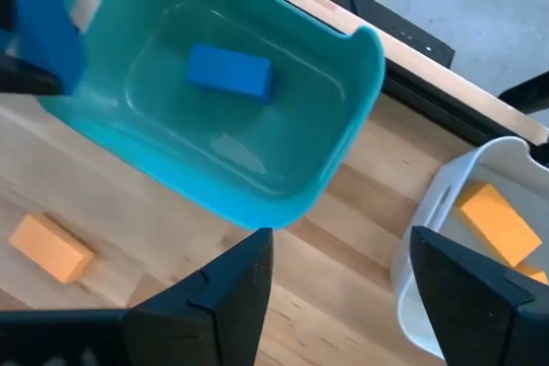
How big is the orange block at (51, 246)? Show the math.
Real size: about 6.4 cm
Opposite edges: (19, 223), (81, 269)
Apparent size = sqrt((81 - 19)^2 + (269 - 223)^2) = 77 px
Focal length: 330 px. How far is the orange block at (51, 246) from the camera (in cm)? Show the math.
Depth = focal length * real size / apparent size = 330 * 6.4 / 77 = 27.4 cm
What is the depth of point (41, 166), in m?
0.29
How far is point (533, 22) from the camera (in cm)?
110.6
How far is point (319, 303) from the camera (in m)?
0.29
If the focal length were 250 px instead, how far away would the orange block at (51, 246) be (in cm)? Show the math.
Depth = focal length * real size / apparent size = 250 * 6.4 / 77 = 20.8 cm
